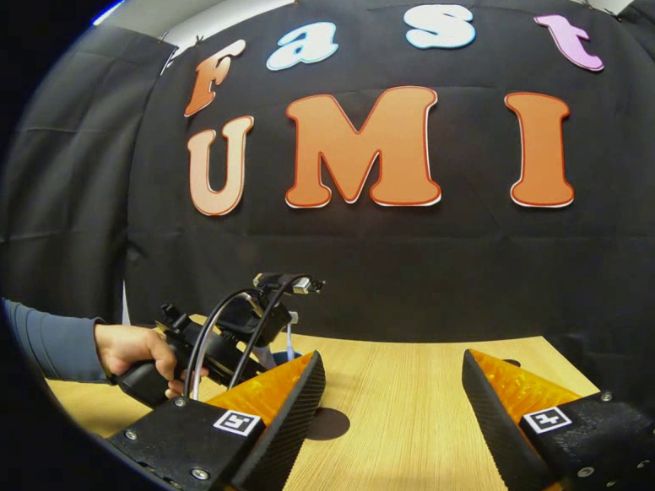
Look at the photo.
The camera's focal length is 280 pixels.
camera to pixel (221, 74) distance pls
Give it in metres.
Approx. 0.721 metres.
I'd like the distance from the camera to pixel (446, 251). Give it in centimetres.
Approx. 52.7 centimetres.
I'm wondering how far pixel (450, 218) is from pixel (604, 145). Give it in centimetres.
Approx. 44.2 centimetres.
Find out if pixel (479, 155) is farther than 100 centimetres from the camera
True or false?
False.
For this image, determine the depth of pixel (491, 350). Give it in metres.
Approx. 0.485 metres.
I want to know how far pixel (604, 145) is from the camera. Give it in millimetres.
Approx. 312 millimetres.
